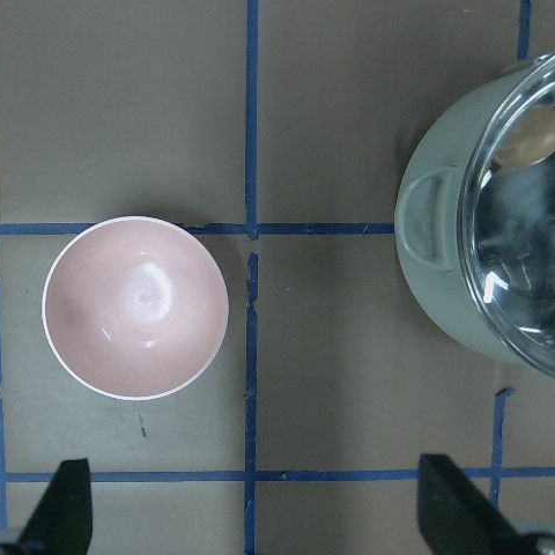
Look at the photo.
Operator: how much distance between gripper fingers and the pink bowl @ (134, 303)
Use m. A rough figure will do. Number only.
Robot: 0.34
Operator: Sideways, where's the tan egg @ (535, 135) compared to the fingertips? Use m. A rough figure will do. Number only. Positive means right.
Robot: 0.24
Operator: How far forward of the tool tip is the tan egg @ (535, 135), along the tool axis? Use m. A rough figure will do. Number only.
Robot: 0.26
